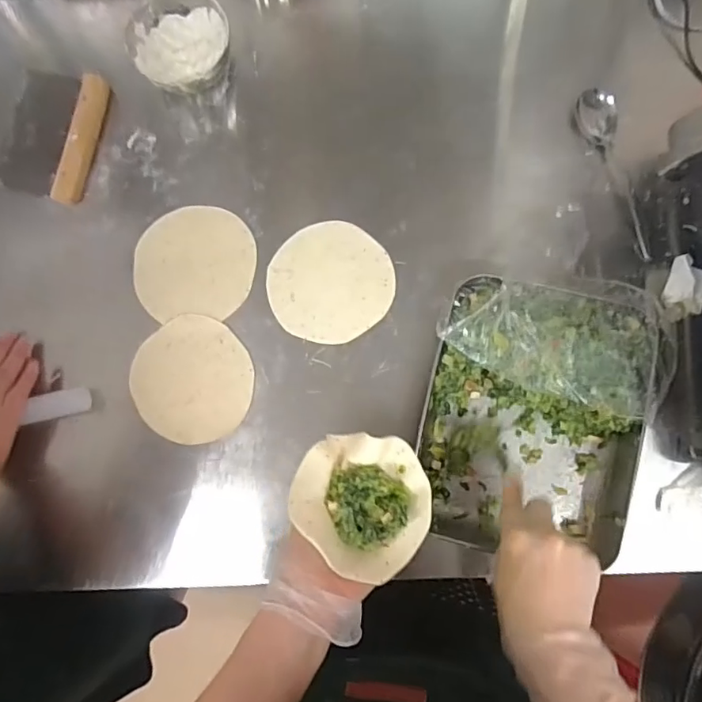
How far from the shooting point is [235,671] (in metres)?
0.36

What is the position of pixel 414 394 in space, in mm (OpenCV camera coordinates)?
(65, 45, 551)

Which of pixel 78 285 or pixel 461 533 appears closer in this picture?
pixel 461 533

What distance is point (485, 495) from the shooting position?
0.53m

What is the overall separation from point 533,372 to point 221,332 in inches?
12.56

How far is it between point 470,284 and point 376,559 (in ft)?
0.88

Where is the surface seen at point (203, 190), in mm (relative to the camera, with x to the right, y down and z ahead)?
(-168, -182, 604)

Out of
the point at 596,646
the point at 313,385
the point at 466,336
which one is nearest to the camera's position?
the point at 596,646

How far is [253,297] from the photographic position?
575mm

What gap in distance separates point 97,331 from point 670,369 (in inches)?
23.43

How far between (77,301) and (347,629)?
18.03 inches

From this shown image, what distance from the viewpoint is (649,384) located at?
491 millimetres

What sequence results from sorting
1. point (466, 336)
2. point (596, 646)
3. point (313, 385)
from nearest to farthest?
point (596, 646), point (466, 336), point (313, 385)

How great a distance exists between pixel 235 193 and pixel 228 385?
21.5 cm

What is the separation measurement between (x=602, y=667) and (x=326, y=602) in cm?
19.4

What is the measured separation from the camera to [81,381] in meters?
0.60

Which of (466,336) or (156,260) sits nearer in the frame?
(466,336)

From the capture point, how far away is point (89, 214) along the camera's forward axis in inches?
23.97

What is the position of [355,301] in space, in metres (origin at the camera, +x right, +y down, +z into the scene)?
(0.005, -0.052, 0.570)

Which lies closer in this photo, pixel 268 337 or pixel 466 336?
pixel 466 336

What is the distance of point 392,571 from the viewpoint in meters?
0.44

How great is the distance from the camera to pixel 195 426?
56.0 centimetres

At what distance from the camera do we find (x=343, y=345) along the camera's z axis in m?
0.56
